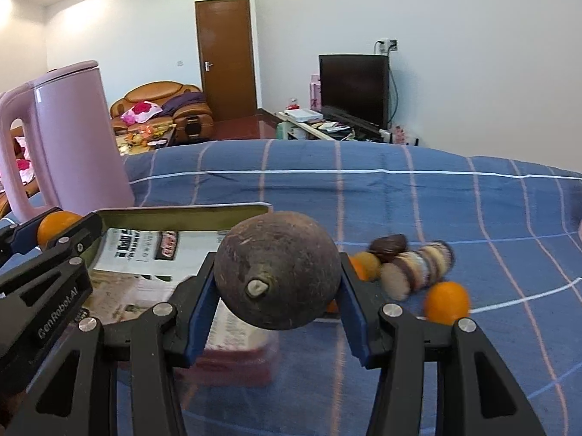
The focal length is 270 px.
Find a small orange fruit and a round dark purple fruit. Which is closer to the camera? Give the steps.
Small orange fruit: pixel (447, 302), depth ≈ 14.3 cm
Round dark purple fruit: pixel (277, 265), depth ≈ 8.3 cm
Depths: 8.3 < 14.3
Closer to the camera: round dark purple fruit
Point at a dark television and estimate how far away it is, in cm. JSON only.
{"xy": [354, 83], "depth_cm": 158.5}
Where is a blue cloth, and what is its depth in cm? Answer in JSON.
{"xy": [323, 393], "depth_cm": 12.4}
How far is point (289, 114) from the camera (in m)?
2.15
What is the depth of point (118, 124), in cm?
273.3
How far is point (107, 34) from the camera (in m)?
2.94
